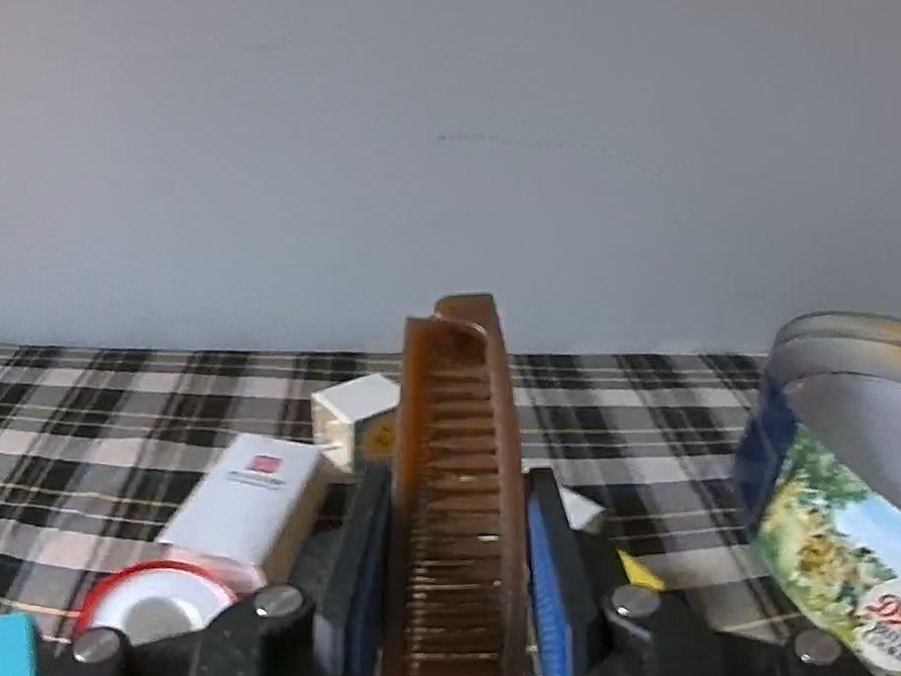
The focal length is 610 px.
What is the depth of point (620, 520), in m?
0.255
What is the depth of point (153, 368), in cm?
33.9
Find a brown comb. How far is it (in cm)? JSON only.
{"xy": [454, 646], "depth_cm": 9.7}
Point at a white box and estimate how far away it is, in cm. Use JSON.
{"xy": [251, 513], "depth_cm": 20.7}
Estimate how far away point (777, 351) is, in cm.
28.7
